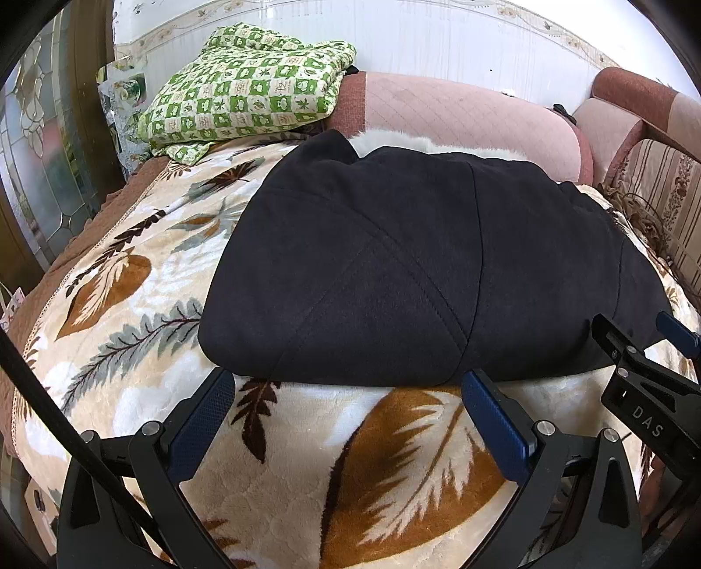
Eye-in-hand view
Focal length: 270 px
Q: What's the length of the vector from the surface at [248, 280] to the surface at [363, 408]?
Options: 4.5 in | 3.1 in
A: 4.5 in
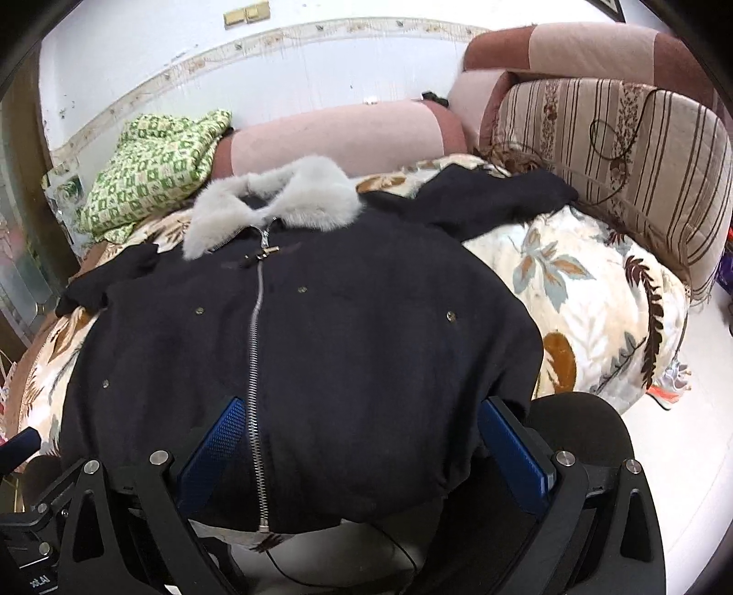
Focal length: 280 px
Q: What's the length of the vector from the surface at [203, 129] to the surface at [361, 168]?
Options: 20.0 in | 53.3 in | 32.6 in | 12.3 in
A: 20.0 in
